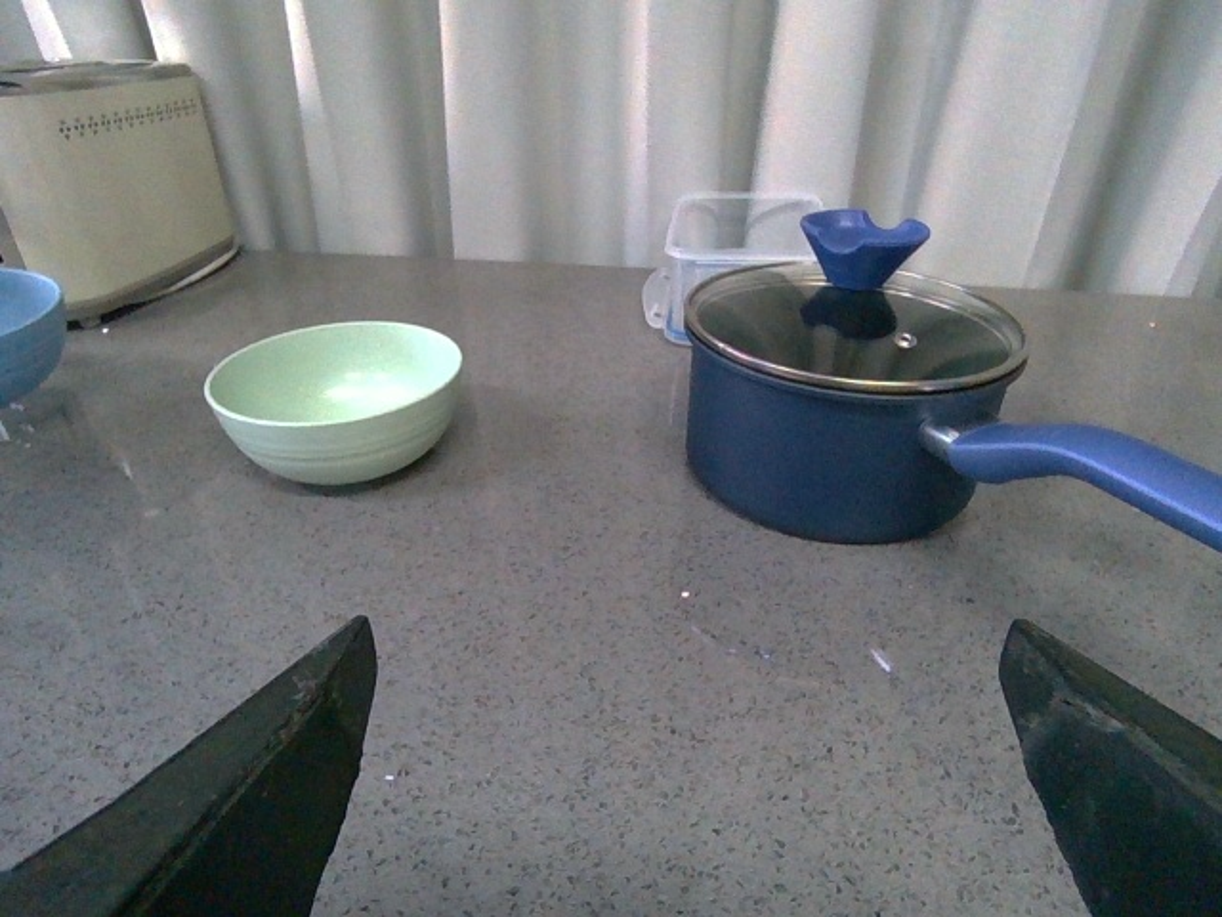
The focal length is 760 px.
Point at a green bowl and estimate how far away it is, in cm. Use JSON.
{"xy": [340, 402], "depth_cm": 47.7}
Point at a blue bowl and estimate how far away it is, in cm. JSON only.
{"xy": [31, 297], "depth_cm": 46.5}
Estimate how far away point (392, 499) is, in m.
0.410
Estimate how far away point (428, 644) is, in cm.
31.7
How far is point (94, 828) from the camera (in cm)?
6.4
